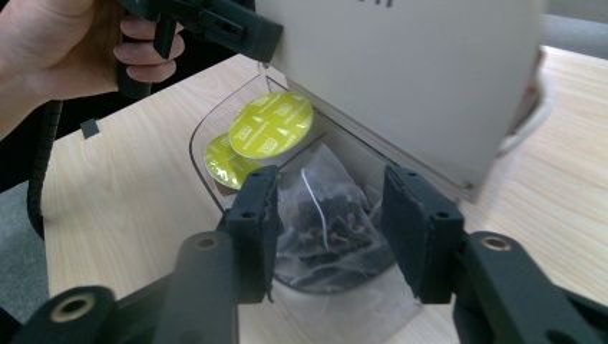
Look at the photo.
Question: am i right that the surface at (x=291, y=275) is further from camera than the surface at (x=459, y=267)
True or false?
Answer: True.

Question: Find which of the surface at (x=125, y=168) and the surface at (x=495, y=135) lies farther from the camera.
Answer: The surface at (x=125, y=168).

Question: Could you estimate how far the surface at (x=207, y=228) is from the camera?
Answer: 11.4 inches.

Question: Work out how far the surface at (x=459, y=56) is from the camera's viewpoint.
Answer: 3.9 inches.

